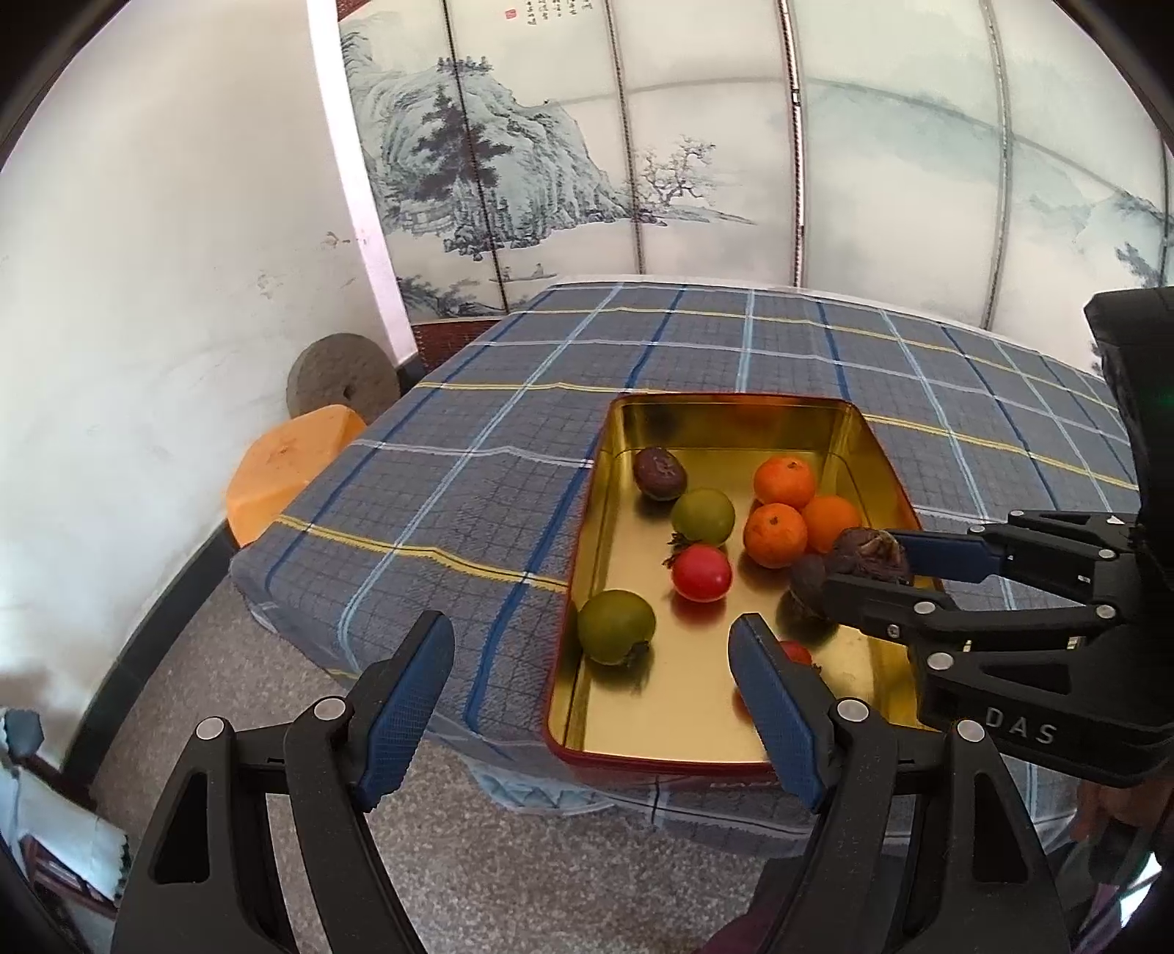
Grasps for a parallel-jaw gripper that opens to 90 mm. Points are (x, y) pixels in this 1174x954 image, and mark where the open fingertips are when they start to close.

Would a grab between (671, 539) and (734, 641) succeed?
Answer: No

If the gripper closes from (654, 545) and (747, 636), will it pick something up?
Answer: No

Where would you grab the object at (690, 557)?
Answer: [[651, 601], [745, 570]]

